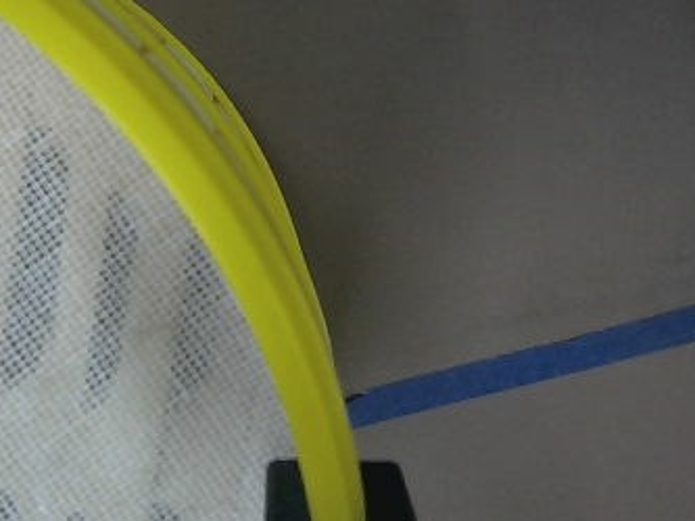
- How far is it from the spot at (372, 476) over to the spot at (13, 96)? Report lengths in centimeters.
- Around 8.1 centimeters.
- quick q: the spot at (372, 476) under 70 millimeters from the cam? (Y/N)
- N
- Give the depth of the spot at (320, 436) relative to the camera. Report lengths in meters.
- That's 0.129 meters.
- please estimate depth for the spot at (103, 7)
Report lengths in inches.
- Roughly 4.8 inches from the viewpoint.
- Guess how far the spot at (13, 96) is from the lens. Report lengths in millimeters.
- About 145 millimeters.
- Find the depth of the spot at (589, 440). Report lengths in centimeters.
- Maybe 27.5 centimeters.
